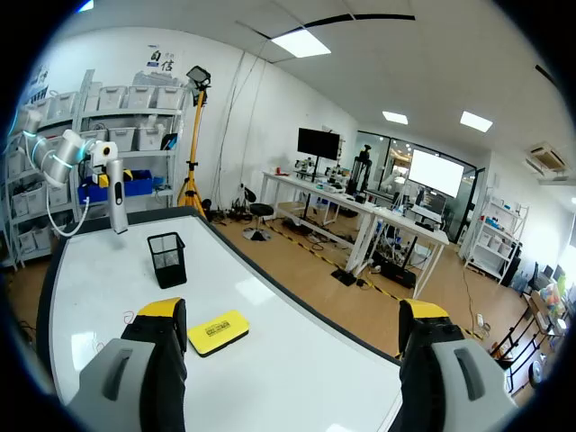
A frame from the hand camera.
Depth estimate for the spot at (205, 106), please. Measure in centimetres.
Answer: About 198.7 cm
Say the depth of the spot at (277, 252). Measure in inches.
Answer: About 83.4 in
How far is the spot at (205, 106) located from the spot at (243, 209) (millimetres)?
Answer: About 1669 mm
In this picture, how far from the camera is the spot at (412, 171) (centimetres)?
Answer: About 171.4 cm
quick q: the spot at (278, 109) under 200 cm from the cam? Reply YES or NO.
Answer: NO
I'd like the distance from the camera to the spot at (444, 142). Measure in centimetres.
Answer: About 376.7 cm
